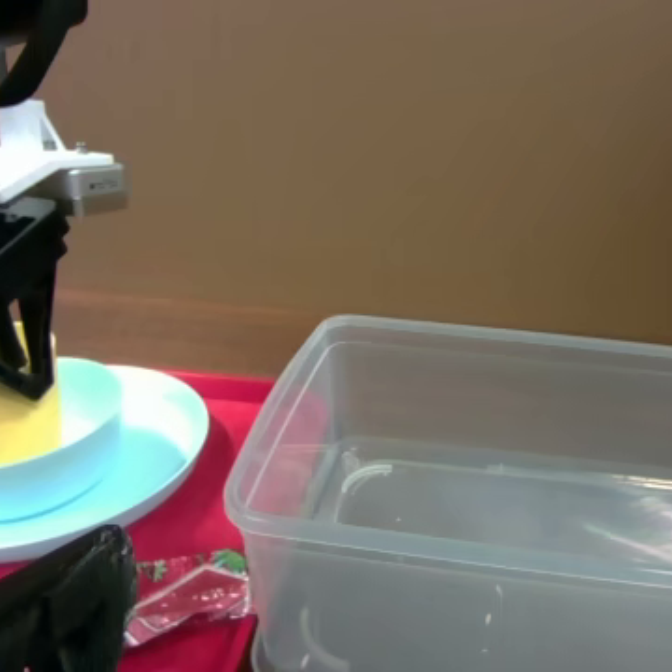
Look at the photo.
Looking at the gripper, is the red tray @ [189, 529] off to its left or its right? Answer in a sentence. Answer: To center on the red tray, the arm must translate left.
Sideways move to line up with the light blue plate @ [163, 411], please. Answer in a sentence. Answer: Measured left/right from the fingertips, the light blue plate @ [163, 411] sits 18.5 centimetres left.
The pale blue bowl @ [14, 491] sits on which side of the fingers, left or right? Answer in a sentence. Answer: Measured against the claw, the pale blue bowl @ [14, 491] lies left.
In gripper-forward terms, how far away is the light blue plate @ [163, 411] from the tips? Answer in a sentence. Answer: Measured along the approach axis, the fingertips are short of the light blue plate @ [163, 411] by 28.8 centimetres.
Let me know the depth of the pale blue bowl @ [14, 491]. Answer in a sentence. Answer: As far as I can tell, the pale blue bowl @ [14, 491] is 30.6 centimetres from the camera.
